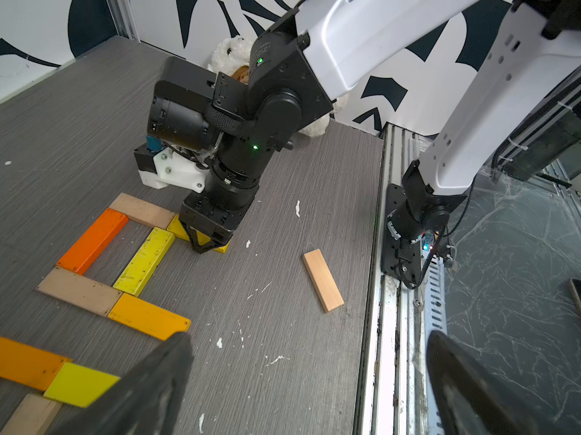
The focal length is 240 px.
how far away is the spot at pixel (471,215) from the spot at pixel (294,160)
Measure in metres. 0.414 m or so.
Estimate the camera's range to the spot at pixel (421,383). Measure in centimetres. The camera is 34.0 cm from the spot at pixel (421,383).
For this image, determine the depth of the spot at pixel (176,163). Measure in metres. Its depth is about 0.284 m.
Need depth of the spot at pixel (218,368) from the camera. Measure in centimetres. It's roughly 31.4 cm from the lens.
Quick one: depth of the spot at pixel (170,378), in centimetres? The camera is 8.8 cm from the spot at pixel (170,378).
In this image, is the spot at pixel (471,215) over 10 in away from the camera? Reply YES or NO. YES
